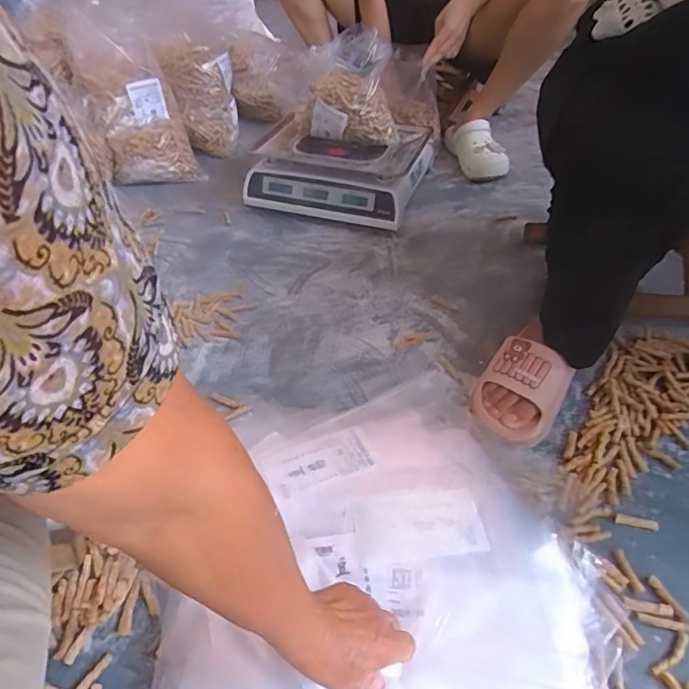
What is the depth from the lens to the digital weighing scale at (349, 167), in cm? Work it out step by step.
Edges: (253, 147), (424, 176)
Physical span across the line of sight ≈ 38.2 cm
Span in pixels = sqrt((424 - 253)^2 + (176 - 147)^2) = 173 px
Focal length ≈ 510 px
Depth = focal length * physical span / span in pixels = 510 * 38.2 / 173 = 112.6 cm
